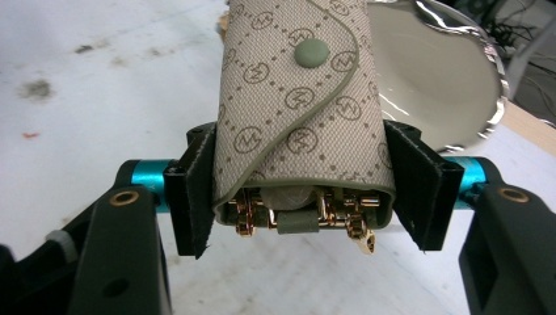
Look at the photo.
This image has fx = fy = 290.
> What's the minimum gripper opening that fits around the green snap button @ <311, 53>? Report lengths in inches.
~0.4 in.
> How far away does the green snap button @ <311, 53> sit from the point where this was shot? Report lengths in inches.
~3.5 in.
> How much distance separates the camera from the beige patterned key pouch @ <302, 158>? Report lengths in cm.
~7.9 cm.
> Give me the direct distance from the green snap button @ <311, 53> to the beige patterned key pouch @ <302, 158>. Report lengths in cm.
~3.4 cm.
